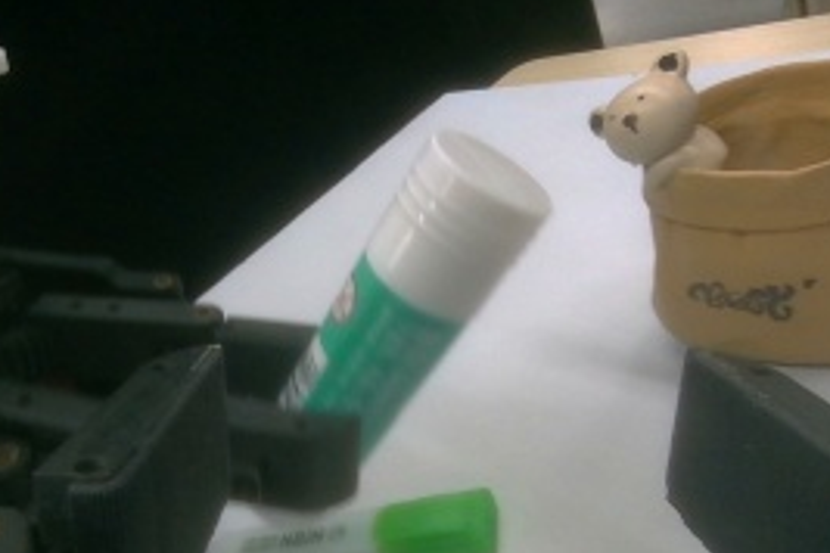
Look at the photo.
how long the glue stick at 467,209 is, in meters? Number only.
0.058
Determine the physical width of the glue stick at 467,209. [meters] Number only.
0.023
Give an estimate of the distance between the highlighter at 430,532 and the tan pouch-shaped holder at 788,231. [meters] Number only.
0.142
